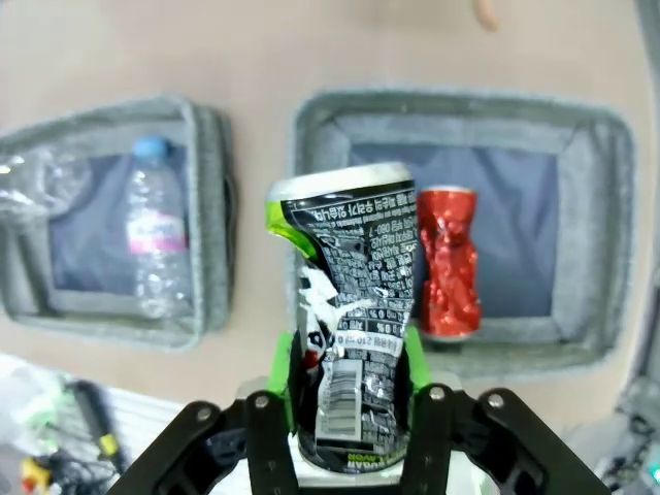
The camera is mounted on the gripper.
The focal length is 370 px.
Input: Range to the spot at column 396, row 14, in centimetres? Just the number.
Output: 31.5
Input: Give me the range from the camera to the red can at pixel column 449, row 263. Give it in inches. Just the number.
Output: 11.6
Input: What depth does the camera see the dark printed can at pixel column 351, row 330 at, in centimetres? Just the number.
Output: 11.4
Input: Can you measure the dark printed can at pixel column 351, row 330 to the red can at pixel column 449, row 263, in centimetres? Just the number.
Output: 20.1
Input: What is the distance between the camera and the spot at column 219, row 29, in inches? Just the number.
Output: 13.1
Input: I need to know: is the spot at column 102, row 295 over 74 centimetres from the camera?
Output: No
